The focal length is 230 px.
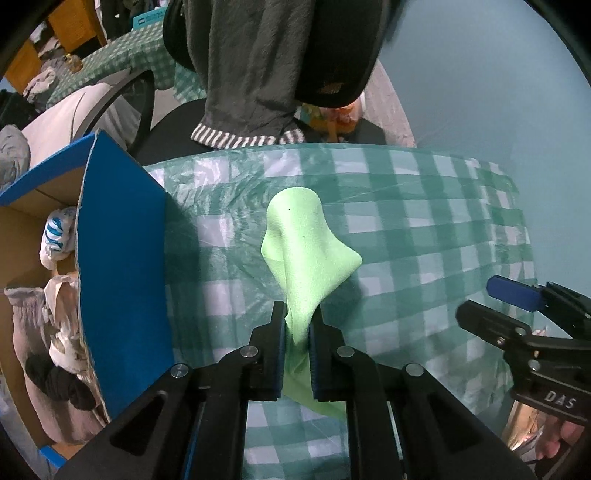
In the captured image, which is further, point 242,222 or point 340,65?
point 340,65

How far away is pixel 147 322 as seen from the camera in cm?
13.8

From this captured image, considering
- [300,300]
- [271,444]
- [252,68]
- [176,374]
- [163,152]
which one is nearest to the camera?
[176,374]

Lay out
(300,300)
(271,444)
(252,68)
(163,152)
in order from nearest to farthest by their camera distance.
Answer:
(300,300), (271,444), (252,68), (163,152)

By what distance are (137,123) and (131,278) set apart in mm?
1238

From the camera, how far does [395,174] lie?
221 millimetres

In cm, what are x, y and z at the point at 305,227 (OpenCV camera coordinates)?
(0.6, -1.1, 11.7)

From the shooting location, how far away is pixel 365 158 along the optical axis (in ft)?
0.719

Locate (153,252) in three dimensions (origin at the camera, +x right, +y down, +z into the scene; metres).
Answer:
(-0.118, 0.002, 0.163)

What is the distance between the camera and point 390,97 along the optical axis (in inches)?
25.13

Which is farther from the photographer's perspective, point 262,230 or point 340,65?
point 340,65

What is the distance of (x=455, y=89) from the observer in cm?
34.3

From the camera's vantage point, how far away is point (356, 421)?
0.045m

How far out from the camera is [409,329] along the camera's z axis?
198 mm

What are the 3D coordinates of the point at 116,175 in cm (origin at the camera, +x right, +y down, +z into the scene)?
(-11.4, -4.7, 10.7)

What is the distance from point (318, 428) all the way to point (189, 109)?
0.675m

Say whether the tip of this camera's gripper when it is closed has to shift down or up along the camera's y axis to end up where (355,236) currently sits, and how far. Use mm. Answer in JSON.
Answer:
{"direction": "up", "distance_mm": 47}

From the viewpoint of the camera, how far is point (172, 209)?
0.191m

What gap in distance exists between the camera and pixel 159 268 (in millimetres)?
173

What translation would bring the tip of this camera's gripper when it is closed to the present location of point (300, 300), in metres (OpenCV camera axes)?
(0.003, -0.011, -0.030)

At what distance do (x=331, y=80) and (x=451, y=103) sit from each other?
33.6 centimetres

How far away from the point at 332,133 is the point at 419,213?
55.5 cm

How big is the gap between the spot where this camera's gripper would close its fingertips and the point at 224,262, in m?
0.088

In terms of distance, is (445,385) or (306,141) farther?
(306,141)

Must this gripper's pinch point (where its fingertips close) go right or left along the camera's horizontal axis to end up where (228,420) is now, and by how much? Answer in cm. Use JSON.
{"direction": "left", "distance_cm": 1.7}

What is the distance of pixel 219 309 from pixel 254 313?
0.101ft
